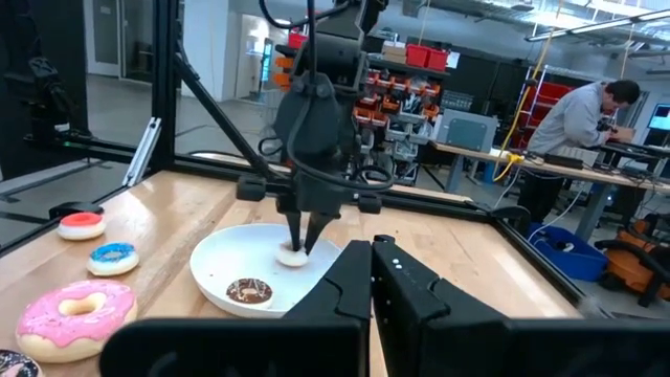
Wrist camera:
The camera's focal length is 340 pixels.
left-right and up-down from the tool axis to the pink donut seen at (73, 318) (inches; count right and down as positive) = (-8.8, 5.4)
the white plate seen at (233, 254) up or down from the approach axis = down
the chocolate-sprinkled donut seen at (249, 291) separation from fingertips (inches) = 11.2
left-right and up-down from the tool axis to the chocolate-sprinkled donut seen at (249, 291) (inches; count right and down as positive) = (-4.1, 6.7)
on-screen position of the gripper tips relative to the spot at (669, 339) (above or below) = above
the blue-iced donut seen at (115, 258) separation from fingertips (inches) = 14.7
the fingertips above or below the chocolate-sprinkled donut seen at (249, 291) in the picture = above
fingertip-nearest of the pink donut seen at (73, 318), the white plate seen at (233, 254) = pink donut
